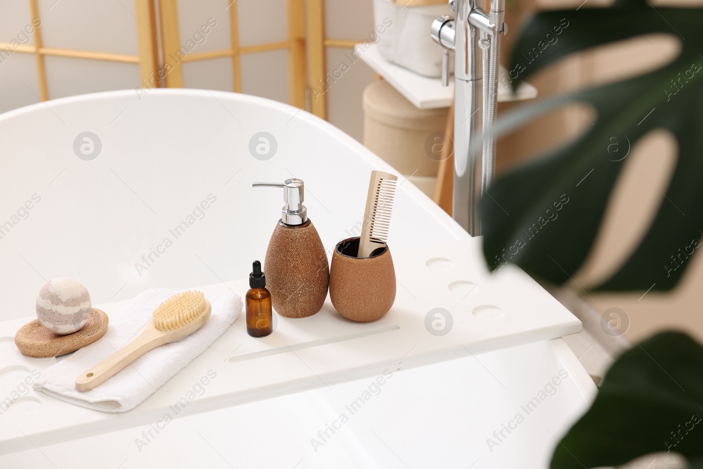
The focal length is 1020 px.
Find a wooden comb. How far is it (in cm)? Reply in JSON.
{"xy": [377, 212], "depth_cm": 123.8}
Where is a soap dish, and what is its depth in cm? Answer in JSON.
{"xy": [58, 342], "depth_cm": 121.2}
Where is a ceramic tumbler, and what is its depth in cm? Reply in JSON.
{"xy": [361, 282], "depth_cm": 123.6}
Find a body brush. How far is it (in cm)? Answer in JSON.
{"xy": [153, 336], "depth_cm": 122.3}
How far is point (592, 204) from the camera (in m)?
0.63
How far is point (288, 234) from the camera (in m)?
1.24
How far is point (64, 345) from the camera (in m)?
1.21
